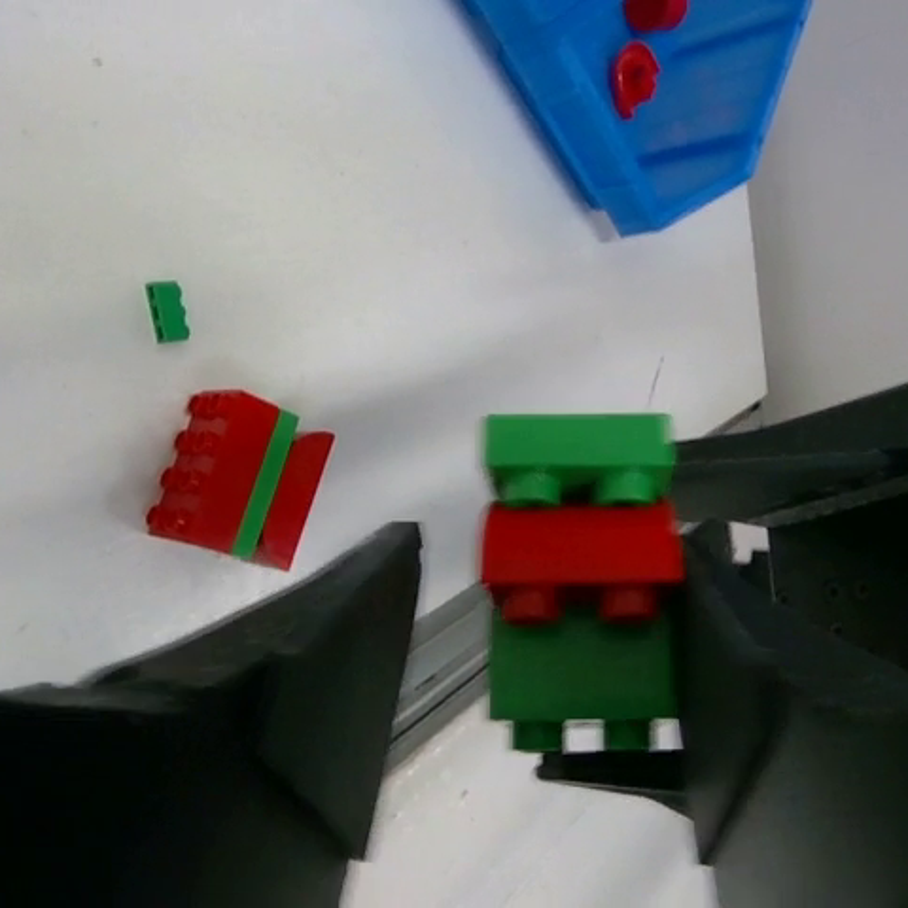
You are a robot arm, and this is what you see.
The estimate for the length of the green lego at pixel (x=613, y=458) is 31 millimeters.
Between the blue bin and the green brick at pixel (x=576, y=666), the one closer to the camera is the green brick.
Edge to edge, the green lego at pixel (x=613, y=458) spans 14 millimeters.
